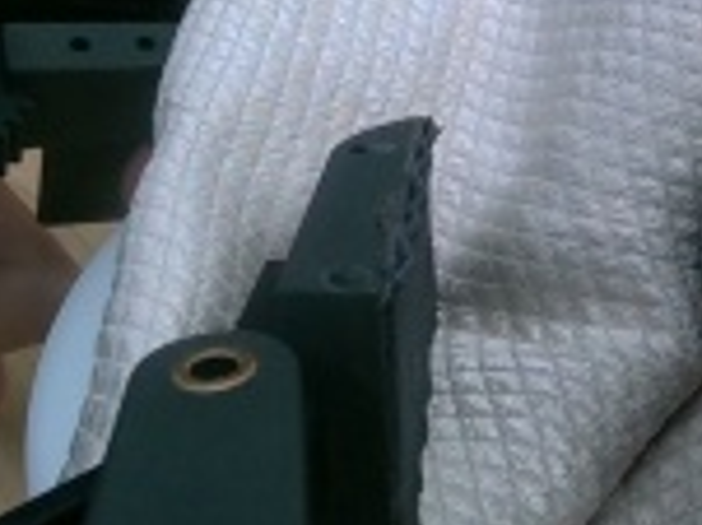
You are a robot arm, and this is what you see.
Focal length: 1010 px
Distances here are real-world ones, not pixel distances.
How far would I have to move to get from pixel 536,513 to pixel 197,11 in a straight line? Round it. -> approx. 3 in
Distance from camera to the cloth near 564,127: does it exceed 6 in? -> no
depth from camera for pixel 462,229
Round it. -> approx. 4 in
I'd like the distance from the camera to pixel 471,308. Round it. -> approx. 4 in
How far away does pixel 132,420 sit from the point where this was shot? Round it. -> approx. 3 in
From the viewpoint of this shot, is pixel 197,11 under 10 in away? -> yes
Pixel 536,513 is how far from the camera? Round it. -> approx. 4 in
